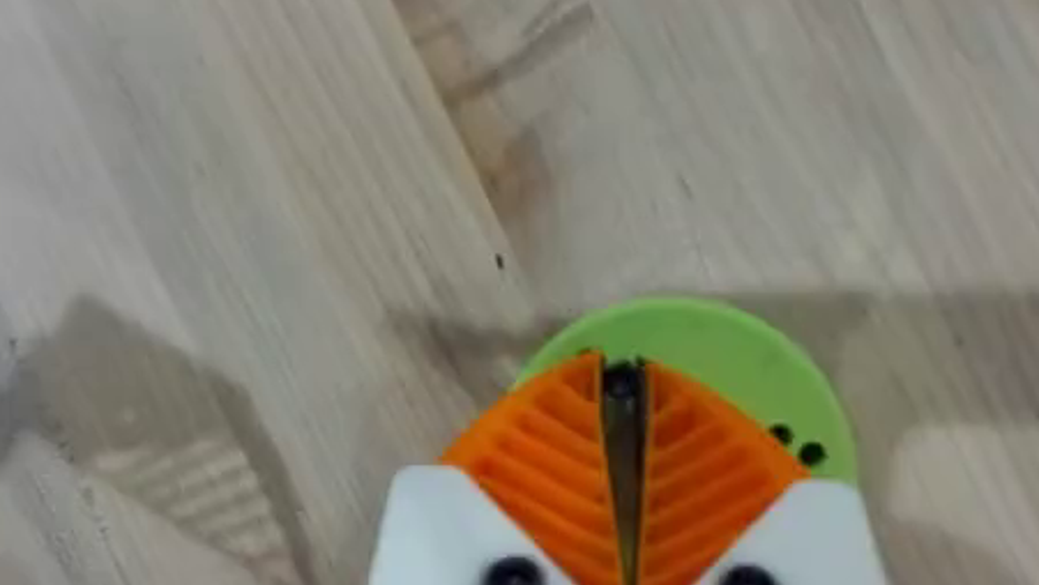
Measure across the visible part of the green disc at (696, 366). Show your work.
Real size ~ 6.8 cm
Opposite edges: (567, 325), (844, 413)
Size in pixels = sqrt((844 - 567)**2 + (413 - 325)**2) = 291 px
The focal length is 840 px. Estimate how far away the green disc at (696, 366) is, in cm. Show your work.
Distance = focal length * real size / size in pixels = 840 * 6.8 / 291 = 19.6 cm
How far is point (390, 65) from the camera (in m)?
0.226
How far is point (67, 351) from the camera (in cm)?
23.4
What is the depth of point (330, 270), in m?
0.227
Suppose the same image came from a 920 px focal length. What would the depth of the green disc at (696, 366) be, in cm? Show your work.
Distance = focal length * real size / size in pixels = 920 * 6.8 / 291 = 21.5 cm
